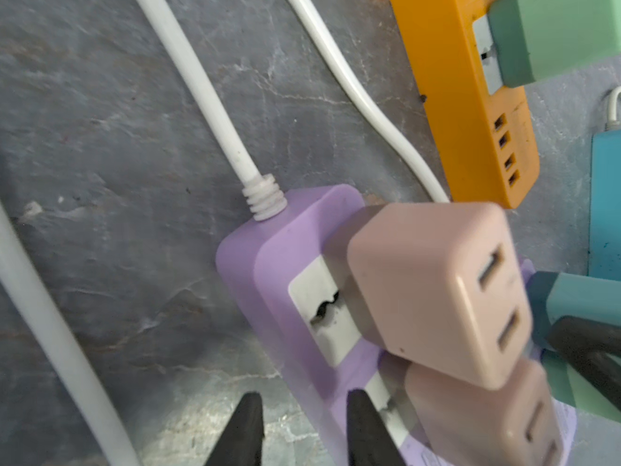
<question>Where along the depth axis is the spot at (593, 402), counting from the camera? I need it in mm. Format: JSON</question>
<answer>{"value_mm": 197}</answer>
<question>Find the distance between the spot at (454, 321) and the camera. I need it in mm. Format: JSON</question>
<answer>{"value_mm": 73}</answer>
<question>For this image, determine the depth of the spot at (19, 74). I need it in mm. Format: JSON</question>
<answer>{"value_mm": 81}</answer>
